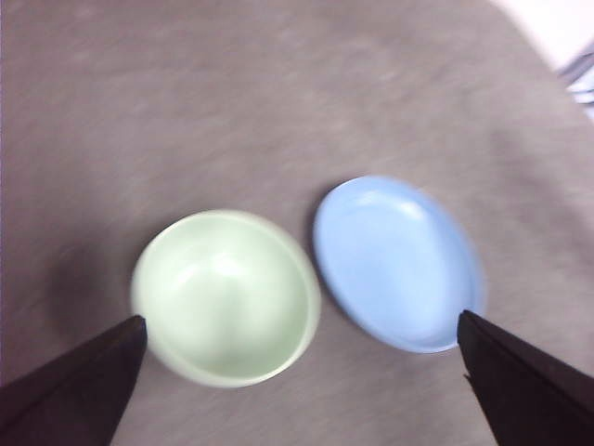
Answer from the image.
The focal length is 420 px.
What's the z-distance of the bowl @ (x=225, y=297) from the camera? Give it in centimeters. roughly 36.6 cm
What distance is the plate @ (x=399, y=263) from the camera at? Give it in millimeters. roughly 465 mm
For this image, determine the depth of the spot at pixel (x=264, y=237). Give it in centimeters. roughly 36.8 cm
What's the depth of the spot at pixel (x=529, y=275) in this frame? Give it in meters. roughly 0.555 m
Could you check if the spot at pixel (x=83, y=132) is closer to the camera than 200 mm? no
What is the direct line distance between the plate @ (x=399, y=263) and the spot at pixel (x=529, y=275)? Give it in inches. roughly 8.3 in
